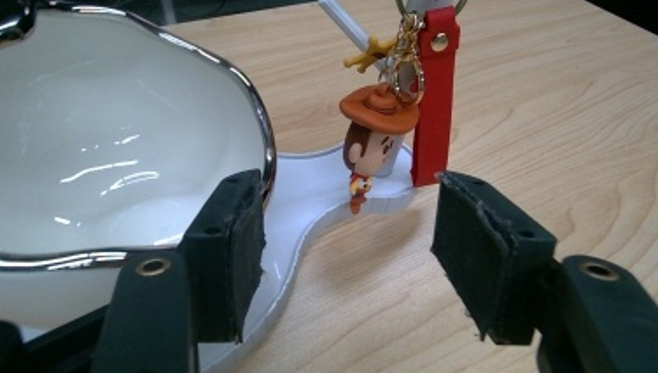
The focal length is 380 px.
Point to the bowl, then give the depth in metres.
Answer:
(90,153), 0.184 metres

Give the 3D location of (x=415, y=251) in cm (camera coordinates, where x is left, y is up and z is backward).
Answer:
(-5.1, -3.8, -22.7)

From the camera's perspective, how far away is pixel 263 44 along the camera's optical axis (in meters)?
0.358

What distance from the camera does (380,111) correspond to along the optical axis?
17.5cm

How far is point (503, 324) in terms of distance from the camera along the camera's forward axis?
0.076 meters

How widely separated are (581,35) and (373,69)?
0.263 meters

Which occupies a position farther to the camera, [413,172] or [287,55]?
[287,55]

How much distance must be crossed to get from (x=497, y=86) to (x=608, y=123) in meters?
0.094

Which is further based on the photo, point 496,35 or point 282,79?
point 496,35

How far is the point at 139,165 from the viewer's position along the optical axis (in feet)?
0.652

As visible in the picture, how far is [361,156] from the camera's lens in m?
0.188

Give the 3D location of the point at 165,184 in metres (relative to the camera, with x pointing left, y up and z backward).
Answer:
(0.092, 0.001, -0.209)

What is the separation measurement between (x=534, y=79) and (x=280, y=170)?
0.890 ft

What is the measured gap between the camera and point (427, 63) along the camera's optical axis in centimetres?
17.2

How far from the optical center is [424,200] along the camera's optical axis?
253 millimetres

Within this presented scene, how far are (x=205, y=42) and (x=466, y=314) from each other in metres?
0.312

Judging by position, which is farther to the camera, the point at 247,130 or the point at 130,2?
the point at 130,2

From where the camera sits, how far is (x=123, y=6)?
66.18 inches
